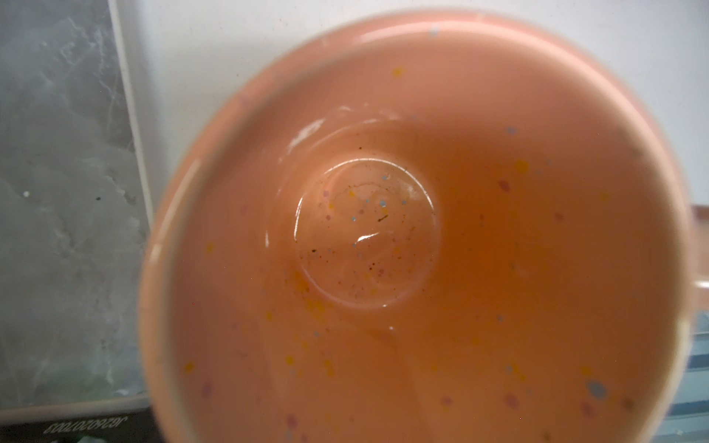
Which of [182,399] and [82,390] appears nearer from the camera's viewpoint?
[182,399]

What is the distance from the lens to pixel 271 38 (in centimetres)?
12.1

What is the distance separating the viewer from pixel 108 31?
0.398 feet

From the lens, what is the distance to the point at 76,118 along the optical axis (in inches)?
4.96

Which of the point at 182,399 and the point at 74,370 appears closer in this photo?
the point at 182,399

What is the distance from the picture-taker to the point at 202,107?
0.124 metres

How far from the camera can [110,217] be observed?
132mm

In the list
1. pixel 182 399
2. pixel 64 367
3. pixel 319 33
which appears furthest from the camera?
pixel 64 367

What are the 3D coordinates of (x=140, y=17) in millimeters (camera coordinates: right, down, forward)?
(-96, -88, 116)

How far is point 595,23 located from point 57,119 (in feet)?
0.899

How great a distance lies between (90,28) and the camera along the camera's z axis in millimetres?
121

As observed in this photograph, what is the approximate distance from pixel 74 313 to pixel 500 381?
0.207 m

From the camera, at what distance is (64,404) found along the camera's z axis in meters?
0.144

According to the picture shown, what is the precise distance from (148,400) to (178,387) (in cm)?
15.1

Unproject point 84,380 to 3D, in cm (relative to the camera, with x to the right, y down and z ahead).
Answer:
(-15.0, 8.8, 14.3)

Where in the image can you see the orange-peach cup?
[383, 229]

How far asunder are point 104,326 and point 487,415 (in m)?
0.189

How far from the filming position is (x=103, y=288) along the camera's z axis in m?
0.137
